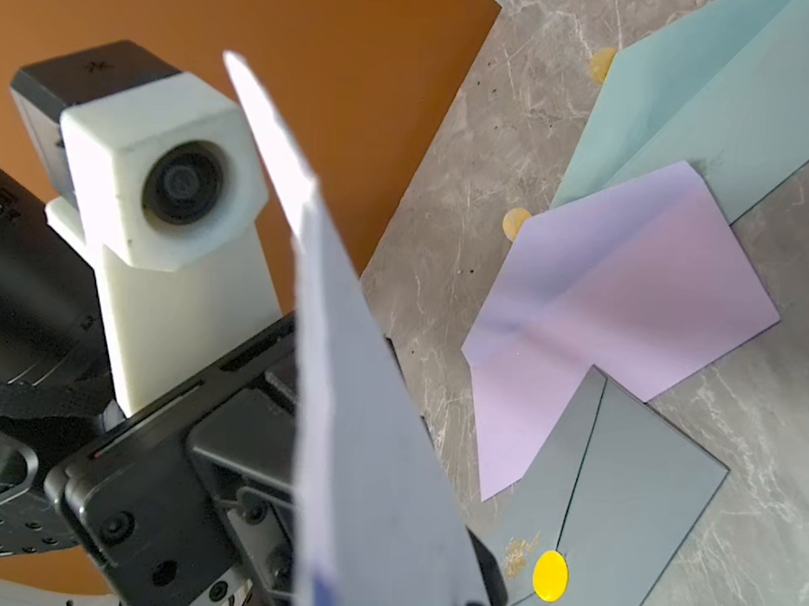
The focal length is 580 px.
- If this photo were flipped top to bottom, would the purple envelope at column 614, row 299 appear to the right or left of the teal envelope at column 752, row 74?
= left
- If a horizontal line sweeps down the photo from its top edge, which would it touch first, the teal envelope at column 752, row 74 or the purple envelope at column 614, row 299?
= the teal envelope
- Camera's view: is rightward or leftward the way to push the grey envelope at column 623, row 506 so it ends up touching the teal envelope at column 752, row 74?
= rightward
